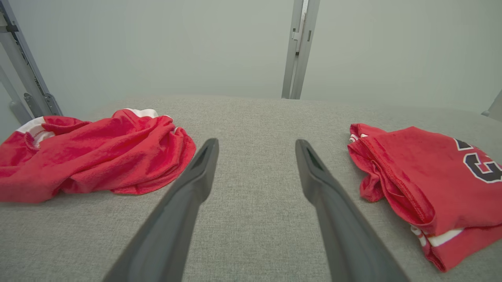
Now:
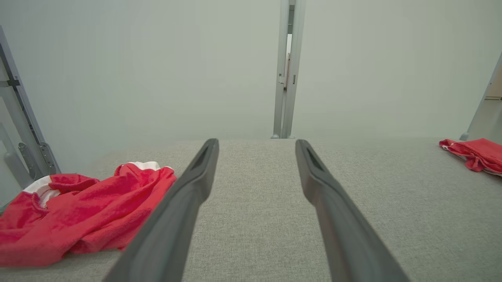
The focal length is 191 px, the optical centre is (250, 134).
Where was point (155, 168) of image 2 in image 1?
[153, 116]
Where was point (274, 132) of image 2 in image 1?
[283, 95]
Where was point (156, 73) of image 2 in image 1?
[158, 21]
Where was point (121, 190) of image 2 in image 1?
[115, 134]
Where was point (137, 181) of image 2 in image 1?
[133, 127]
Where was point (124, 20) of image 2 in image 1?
out of view
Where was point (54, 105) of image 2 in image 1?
[55, 54]
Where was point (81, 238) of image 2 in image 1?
[70, 176]
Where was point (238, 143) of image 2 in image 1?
[243, 99]
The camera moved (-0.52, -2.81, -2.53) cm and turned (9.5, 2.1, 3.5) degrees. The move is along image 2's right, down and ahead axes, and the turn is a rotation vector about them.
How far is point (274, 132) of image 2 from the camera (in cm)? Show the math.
In image 1: (283, 95)
Lens distortion: small
Without the rotation = (283, 95) rotated by (-9.5, -2.1, -3.5) degrees = (274, 126)
Shift in y = 126 − 132 = -6 px, too small to triangulate
Estimated depth ≈ 86.0 cm
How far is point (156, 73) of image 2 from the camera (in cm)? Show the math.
In image 1: (158, 21)
Lens distortion: small
Without the rotation = (158, 21) rotated by (-9.5, -2.1, -3.5) degrees = (151, 64)
Shift in y = 64 − 73 = -9 px, too small to triangulate
Estimated depth ≈ 72.4 cm
